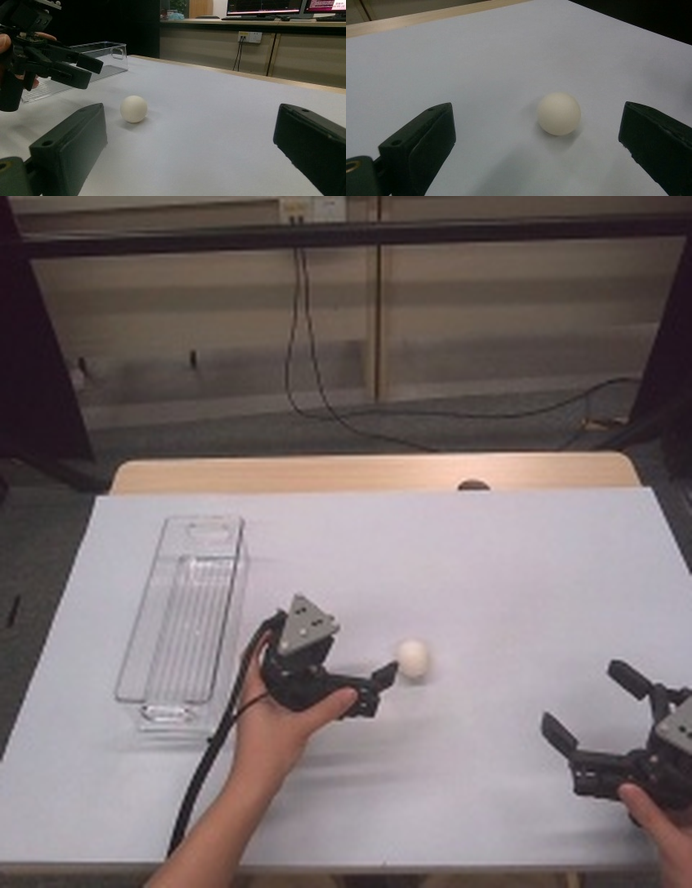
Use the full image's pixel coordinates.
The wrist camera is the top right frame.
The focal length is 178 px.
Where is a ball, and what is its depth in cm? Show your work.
Location: (558, 112)
Edges: (537, 114), (580, 114)
Size in pixels = 580 - 537 = 43 px
Actual size: about 3.8 cm
Depth = focal length * actual size / size in pixels = 178 * 3.8 / 43 = 15.7 cm
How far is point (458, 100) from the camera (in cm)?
19.1
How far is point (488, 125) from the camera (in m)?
0.173
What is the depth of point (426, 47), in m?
0.255
